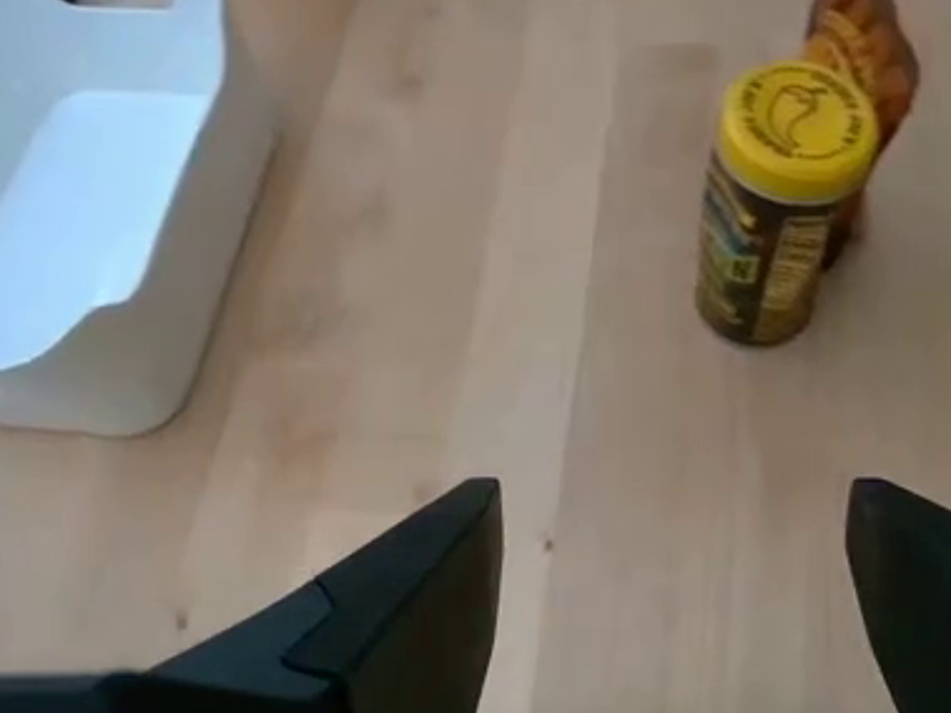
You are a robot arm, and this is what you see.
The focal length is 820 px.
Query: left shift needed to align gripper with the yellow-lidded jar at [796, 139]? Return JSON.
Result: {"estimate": false}
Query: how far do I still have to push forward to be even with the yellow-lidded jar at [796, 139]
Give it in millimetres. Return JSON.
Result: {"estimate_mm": 156}
